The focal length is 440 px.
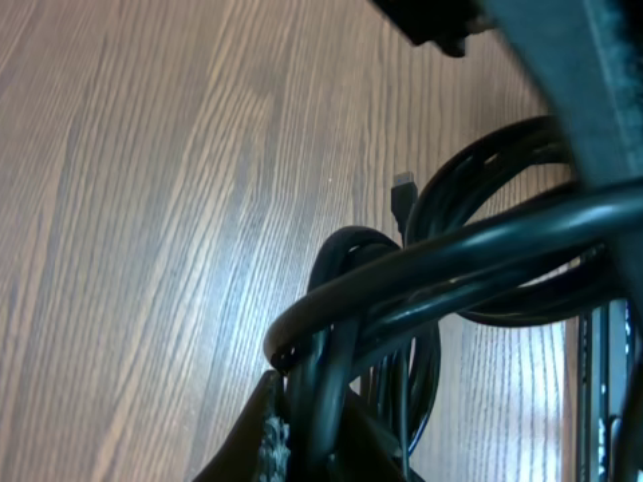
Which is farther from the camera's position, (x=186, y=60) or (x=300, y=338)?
(x=186, y=60)

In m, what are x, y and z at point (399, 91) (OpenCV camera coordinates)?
(0.076, -0.146, 0.425)

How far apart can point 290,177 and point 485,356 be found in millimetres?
229

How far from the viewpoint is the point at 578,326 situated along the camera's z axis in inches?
14.27

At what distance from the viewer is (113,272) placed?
38.0cm

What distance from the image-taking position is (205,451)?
0.339 meters

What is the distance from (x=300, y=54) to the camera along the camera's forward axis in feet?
1.439

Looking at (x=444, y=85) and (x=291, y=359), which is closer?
(x=291, y=359)

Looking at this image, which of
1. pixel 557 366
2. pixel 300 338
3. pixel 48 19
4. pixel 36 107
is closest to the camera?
pixel 300 338

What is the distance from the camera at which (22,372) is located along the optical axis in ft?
1.170

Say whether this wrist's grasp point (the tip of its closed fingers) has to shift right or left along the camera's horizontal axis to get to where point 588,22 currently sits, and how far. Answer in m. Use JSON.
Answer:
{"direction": "right", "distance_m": 0.034}

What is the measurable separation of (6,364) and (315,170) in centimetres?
31.4

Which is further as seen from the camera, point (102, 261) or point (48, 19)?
point (48, 19)

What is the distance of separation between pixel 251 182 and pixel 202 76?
5.00 inches

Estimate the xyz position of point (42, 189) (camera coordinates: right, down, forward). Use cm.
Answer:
(-26.2, -4.9, 40.2)

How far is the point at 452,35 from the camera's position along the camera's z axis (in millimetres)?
122

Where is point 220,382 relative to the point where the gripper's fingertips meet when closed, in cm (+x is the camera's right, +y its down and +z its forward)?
(-8.0, 8.2, 25.9)

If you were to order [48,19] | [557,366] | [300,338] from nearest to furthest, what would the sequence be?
[300,338]
[557,366]
[48,19]

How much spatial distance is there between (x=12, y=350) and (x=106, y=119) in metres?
0.226

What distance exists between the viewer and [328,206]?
394mm

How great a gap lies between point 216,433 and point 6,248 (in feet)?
0.831

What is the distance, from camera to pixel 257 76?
432 millimetres

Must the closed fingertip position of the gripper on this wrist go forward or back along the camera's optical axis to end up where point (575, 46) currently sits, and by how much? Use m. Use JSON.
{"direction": "back", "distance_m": 0.044}

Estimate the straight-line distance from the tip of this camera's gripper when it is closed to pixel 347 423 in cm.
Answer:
2.5

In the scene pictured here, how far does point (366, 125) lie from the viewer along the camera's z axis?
416mm

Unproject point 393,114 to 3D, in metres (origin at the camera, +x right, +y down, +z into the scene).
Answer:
(0.069, -0.121, 0.419)
